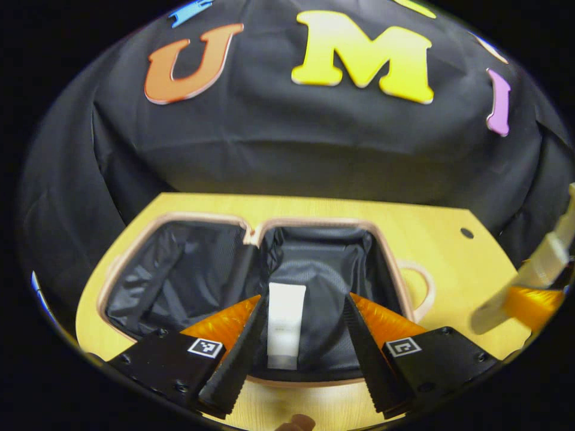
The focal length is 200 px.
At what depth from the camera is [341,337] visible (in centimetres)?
21.5

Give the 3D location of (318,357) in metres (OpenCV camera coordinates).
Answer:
(0.035, 0.222, 0.192)

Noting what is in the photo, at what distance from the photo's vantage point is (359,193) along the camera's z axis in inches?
19.59

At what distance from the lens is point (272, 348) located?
197 millimetres

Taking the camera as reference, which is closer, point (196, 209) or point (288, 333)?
point (288, 333)

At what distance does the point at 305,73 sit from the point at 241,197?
0.40m

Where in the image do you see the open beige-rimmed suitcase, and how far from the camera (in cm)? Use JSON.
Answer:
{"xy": [178, 281], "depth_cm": 24.1}

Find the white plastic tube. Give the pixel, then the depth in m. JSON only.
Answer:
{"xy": [285, 325], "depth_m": 0.230}

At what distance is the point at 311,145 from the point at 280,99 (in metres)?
0.15

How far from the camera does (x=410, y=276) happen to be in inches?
11.60

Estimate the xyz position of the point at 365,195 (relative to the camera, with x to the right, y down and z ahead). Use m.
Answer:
(0.216, -0.065, 0.502)

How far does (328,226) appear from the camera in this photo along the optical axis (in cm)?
34.2

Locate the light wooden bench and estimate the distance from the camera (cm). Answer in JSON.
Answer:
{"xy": [442, 239], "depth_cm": 37.7}

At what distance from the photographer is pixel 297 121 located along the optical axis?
387mm

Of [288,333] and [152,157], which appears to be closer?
[288,333]

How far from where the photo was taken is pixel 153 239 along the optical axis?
0.979 feet

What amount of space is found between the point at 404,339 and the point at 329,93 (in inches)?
18.18

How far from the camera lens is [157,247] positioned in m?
0.29

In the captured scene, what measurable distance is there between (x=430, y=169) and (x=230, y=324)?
0.58 meters

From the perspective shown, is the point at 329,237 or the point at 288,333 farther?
the point at 329,237
